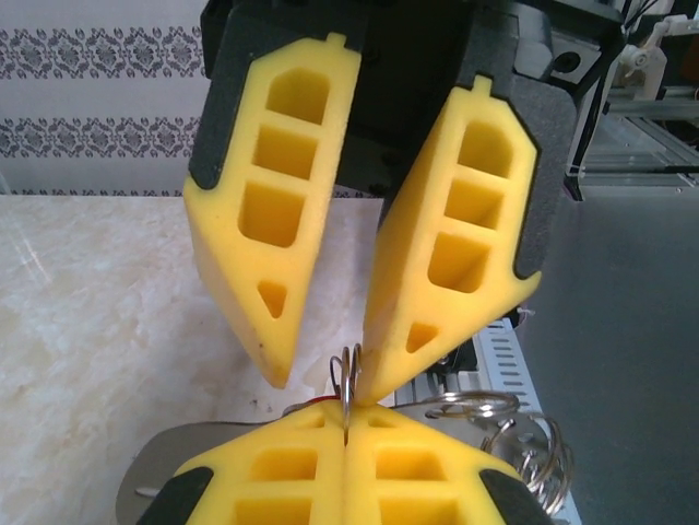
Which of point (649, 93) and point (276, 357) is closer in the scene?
point (276, 357)

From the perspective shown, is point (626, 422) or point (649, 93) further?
point (649, 93)

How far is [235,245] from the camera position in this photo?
0.247 ft

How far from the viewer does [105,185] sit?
786mm

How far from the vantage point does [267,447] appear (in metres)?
0.072

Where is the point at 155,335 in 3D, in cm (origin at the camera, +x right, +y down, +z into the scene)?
(-20.2, 7.5, 46.3)

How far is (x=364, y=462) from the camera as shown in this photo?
6.7 centimetres

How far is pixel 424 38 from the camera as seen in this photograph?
0.098 m

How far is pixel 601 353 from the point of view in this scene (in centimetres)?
42.6

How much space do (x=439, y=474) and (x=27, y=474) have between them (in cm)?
40.9

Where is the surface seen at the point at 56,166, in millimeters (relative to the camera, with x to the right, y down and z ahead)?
(-520, -181, 773)

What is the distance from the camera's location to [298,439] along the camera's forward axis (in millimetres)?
74

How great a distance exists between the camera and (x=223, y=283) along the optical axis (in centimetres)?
7.7

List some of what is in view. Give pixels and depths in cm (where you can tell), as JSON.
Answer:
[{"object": "loose rings", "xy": [481, 408]}, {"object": "key", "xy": [316, 406], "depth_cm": 8.7}, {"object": "keyring", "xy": [346, 378]}]

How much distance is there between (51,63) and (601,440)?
87.3 cm

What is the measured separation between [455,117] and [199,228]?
0.053 metres

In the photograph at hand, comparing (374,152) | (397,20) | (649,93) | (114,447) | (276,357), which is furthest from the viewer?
(649,93)

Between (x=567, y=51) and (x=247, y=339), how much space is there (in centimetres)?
10.3
